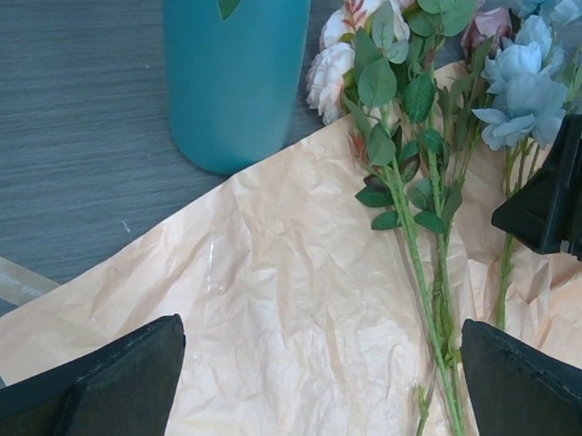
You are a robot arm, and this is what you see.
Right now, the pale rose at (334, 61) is 305 mm from the gripper tips.
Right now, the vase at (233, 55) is 183 mm from the gripper tips.
